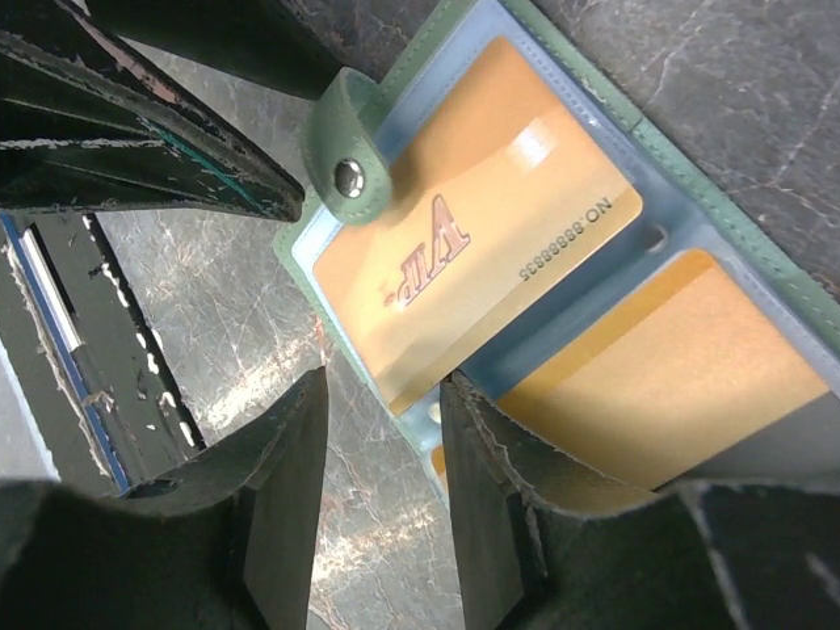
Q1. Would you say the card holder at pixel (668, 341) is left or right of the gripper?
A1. Right.

